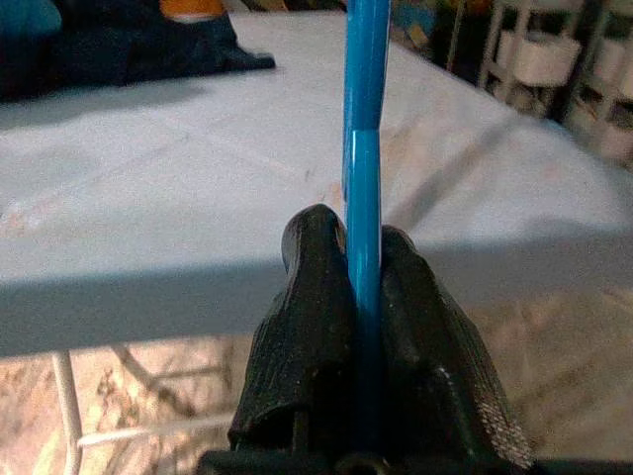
Euclidean the blue bar at pixel x=361, y=199–point x=102, y=50: 13.8 in.
sensor-to-point x=341, y=291 distance: 2.7 in.
proximity winner the blue bar at pixel x=361, y=199 vs point x=481, y=99: The blue bar at pixel x=361, y=199.
point x=27, y=230 vs point x=102, y=50 nearer: Point x=27, y=230.
point x=336, y=327 depth (from camera): 2.4 in.
camera-nearest of point x=147, y=222 and point x=80, y=78: Point x=147, y=222.
